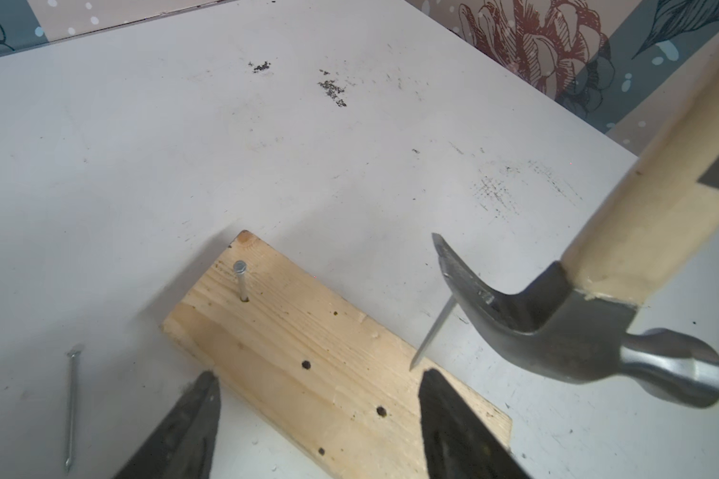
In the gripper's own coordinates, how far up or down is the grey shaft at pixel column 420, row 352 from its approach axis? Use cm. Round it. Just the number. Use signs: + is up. -8
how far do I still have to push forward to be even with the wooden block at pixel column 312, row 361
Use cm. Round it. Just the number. 7
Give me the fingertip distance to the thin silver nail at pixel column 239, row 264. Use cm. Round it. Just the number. 8
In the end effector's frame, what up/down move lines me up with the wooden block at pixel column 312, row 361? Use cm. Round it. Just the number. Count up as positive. -8
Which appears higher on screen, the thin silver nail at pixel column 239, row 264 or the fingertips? the thin silver nail at pixel column 239, row 264
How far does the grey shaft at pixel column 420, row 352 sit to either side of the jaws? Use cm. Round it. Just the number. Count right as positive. 6
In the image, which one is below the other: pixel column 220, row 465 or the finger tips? pixel column 220, row 465
